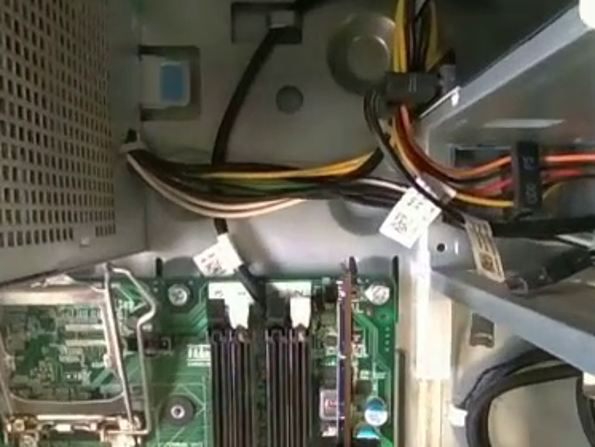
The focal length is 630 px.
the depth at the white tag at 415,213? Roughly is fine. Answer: about 20 centimetres
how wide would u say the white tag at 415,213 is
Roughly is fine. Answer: about 2 centimetres
